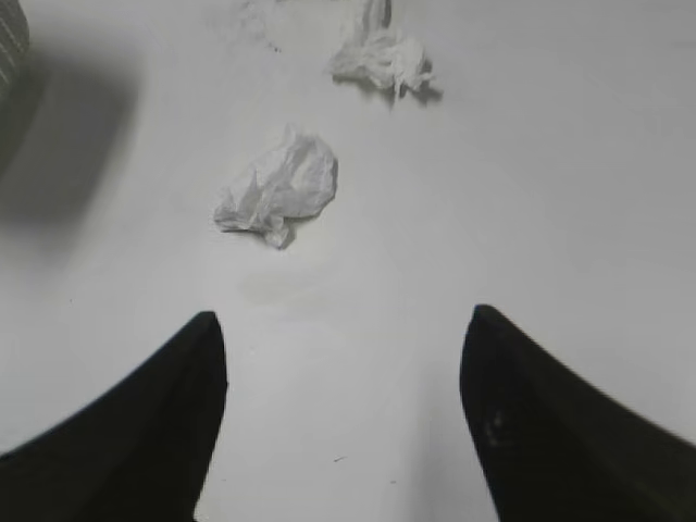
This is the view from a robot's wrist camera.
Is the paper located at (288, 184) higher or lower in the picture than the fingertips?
higher
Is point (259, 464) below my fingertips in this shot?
yes
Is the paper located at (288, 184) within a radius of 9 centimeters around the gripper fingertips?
no
